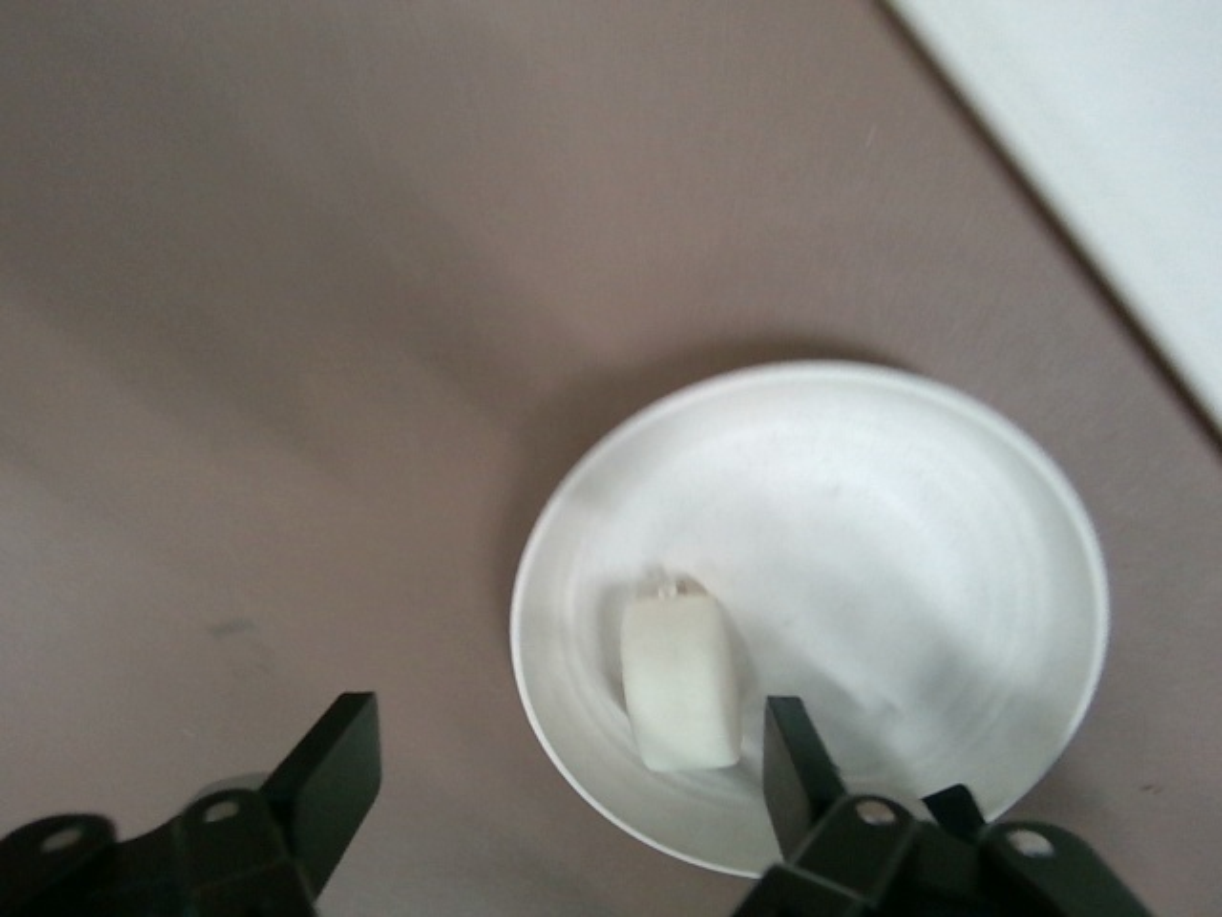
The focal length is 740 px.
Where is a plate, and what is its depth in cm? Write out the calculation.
Position in the image: (898, 553)
Edge pixels: (516, 677), (1097, 539)
Size in pixels = √((1097 − 516)² + (677 − 539)²) = 597 px
Real size ≈ 20.0 cm
Depth = focal length × real size / size in pixels = 740 × 20.0 / 597 = 24.8 cm
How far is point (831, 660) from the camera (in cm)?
27.7
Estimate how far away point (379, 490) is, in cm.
27.4
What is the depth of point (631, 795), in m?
0.285
